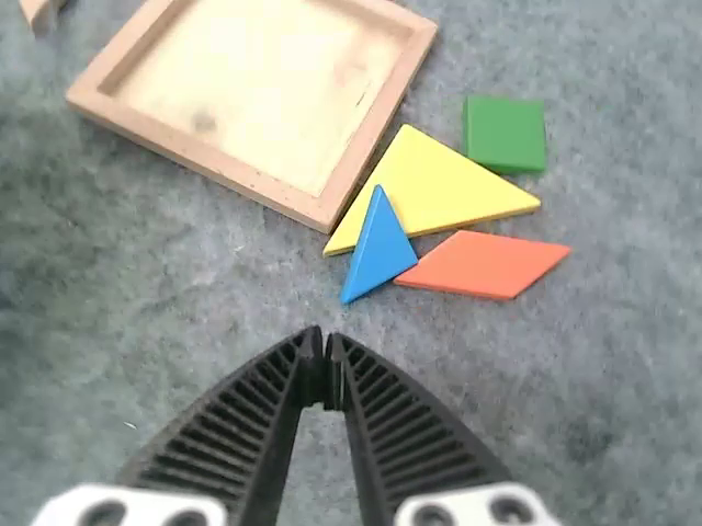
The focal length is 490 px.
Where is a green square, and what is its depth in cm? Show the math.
Position in the image: (502, 128)
Edge pixels: (464, 134), (544, 134)
Size in pixels = 544 − 464 = 80 px
Actual size ≈ 3.7 cm
Depth = focal length × actual size ÷ size in pixels = 490 × 3.7 ÷ 80 = 22.7 cm
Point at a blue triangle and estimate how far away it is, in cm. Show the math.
Position in the image: (384, 254)
Edge pixels: (357, 243), (416, 262)
Size in pixels = √((416 − 357)² + (262 − 243)²) = 62 px
Actual size ≈ 2.5 cm
Depth = focal length × actual size ÷ size in pixels = 490 × 2.5 ÷ 62 = 19.8 cm
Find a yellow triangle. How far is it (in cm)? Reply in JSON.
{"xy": [437, 191], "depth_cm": 21.0}
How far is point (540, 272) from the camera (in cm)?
20.2
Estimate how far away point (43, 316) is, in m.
0.18
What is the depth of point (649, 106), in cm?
25.1
